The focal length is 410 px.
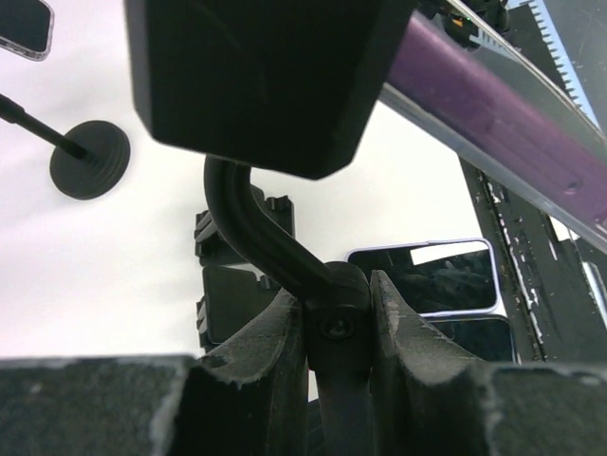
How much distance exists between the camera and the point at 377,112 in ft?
1.585

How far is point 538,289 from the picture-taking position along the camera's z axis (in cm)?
37.6

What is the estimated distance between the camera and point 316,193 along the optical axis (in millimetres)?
476

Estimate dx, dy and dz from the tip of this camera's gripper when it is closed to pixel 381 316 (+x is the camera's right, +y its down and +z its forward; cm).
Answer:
(0.5, 0.2, -5.1)

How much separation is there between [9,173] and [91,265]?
215 mm

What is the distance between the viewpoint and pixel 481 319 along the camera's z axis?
37.5cm

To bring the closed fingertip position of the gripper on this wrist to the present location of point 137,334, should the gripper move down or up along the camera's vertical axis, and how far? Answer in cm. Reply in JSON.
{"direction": "down", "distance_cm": 10.3}

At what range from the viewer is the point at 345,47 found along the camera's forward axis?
0.064 metres

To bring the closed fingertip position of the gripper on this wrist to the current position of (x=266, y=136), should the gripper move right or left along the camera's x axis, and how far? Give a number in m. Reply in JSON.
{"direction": "left", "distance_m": 0.021}

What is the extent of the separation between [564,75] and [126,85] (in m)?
0.573

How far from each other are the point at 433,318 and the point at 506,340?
0.069m

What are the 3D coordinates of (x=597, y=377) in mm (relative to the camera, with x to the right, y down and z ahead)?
(24, 12, 31)

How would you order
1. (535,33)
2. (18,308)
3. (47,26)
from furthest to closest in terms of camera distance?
(18,308), (535,33), (47,26)

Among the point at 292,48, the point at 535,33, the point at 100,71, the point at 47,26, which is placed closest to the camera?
the point at 292,48

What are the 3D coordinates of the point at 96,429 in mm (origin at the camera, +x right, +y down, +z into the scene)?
(-16, 16, 33)

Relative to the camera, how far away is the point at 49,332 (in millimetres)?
528

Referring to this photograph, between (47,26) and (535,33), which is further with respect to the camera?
(535,33)

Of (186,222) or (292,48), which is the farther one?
(186,222)

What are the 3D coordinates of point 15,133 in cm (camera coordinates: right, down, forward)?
(-42.0, -13.9, 64.7)

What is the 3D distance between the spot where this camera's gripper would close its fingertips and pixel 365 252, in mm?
288

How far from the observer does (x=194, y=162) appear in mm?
539

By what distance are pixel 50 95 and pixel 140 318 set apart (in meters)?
0.387

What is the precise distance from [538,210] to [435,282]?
0.129m

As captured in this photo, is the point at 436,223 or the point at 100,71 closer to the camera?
the point at 436,223

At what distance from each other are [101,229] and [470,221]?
1.485ft

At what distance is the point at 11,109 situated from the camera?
0.465 meters

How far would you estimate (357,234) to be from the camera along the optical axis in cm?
44.7
